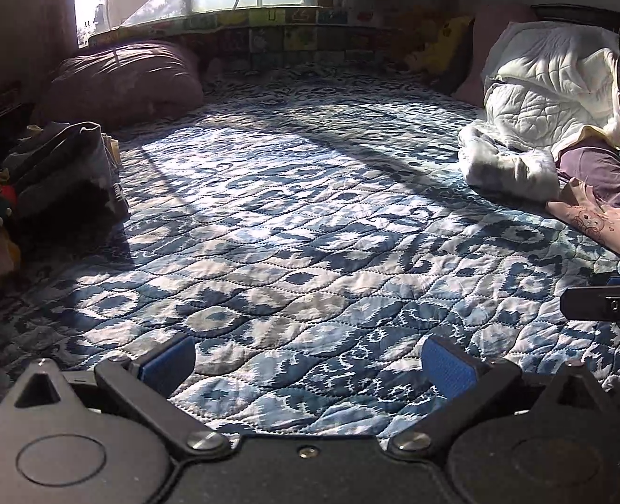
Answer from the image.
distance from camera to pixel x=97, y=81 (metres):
1.011
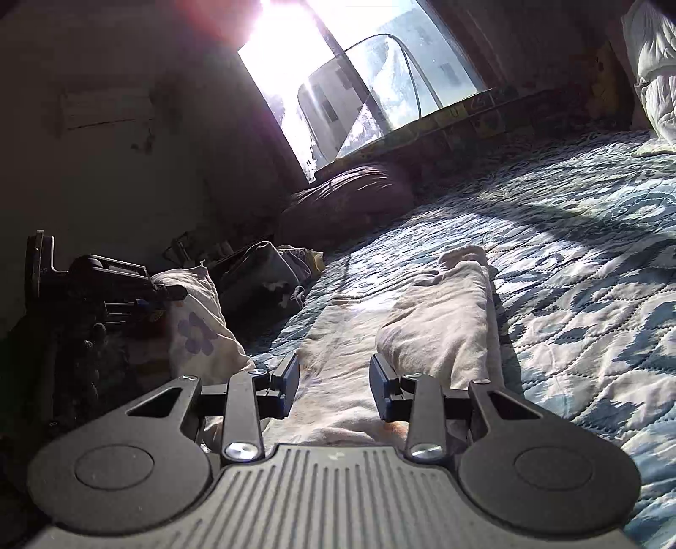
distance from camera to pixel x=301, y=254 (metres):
0.925
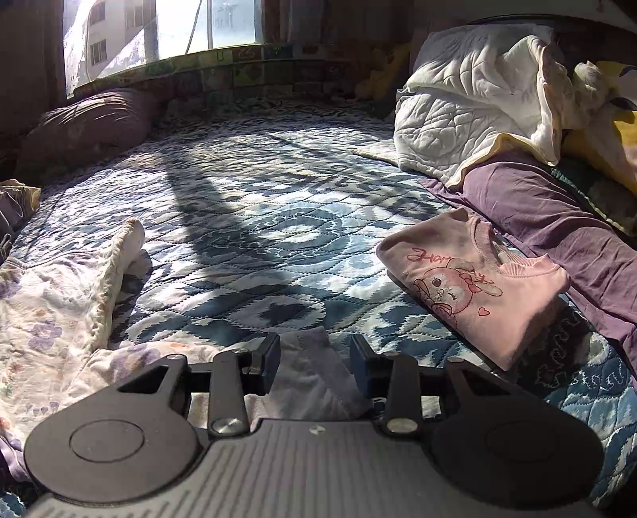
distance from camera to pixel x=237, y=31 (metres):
1.251
